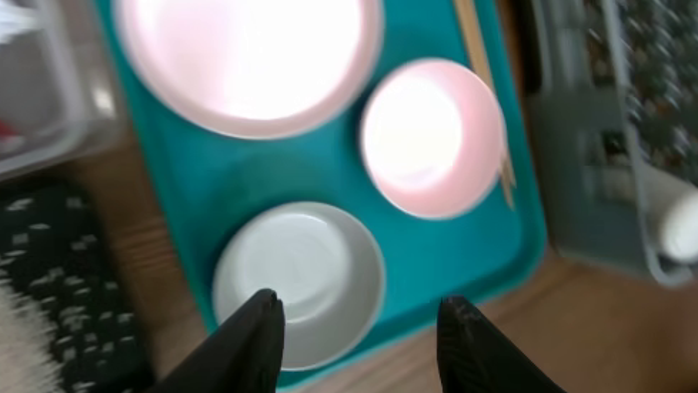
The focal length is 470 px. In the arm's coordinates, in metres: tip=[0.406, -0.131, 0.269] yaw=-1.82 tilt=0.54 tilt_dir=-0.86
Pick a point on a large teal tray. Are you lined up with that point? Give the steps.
Large teal tray: pixel (223, 177)
Where the gripper would land: (243, 184)
Gap right in the image ≈ -0.015 m
Gap up in the image ≈ 0.005 m
Image right, in the arm's axes = (cos(yaw), sin(yaw)) = (cos(-1.82), sin(-1.82)) = (-0.247, -0.969)
Image up, in the arm's axes = (-sin(yaw), cos(yaw)) = (0.969, -0.247)
Move = gap right × image right + gap up × image up = -0.015 × (-0.247, -0.969) + 0.005 × (0.969, -0.247) = (0.009, 0.013) m
Target = tip + move = (0.406, -0.131) + (0.009, 0.013) = (0.415, -0.118) m
Length of the move = √(0.009² + 0.013²) = 0.016 m
Lined up (within 0.02 m)? 0.016 < 0.02, so yes
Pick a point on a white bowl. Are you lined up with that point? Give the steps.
White bowl: pixel (249, 0)
Where the gripper would land: (243, 184)
Gap right in the image ≈ 0.003 m
Gap up in the image ≈ 0.139 m
Image right, in the arm's axes = (cos(yaw), sin(yaw)) = (cos(-1.82), sin(-1.82)) = (-0.247, -0.969)
Image up, in the arm's axes = (-sin(yaw), cos(yaw)) = (0.969, -0.247)
Move = gap right × image right + gap up × image up = 0.003 × (-0.247, -0.969) + 0.139 × (0.969, -0.247) = (0.134, -0.037) m
Target = tip + move = (0.406, -0.131) + (0.134, -0.037) = (0.540, -0.168) m
Length of the move = √(0.134² + (-0.037)²) = 0.139 m
Lined up (within 0.02 m)? 0.139 ≥ 0.02, so no
